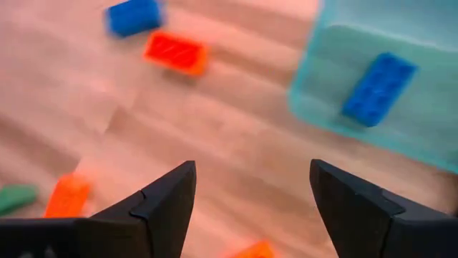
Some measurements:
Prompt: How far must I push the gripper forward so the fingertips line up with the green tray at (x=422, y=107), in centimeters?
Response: 12.7 centimeters

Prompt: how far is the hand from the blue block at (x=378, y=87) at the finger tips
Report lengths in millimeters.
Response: 176 millimeters

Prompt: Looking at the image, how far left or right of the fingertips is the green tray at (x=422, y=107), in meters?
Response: 0.178 meters right

